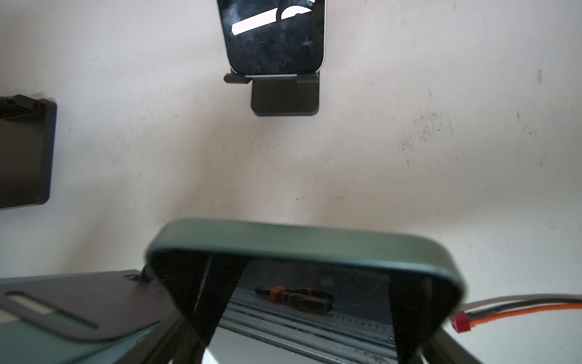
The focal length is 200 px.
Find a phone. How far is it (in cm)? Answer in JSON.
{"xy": [273, 32], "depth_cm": 14.4}
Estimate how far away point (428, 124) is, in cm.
20.5
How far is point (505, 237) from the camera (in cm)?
18.1
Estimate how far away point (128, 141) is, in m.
0.234
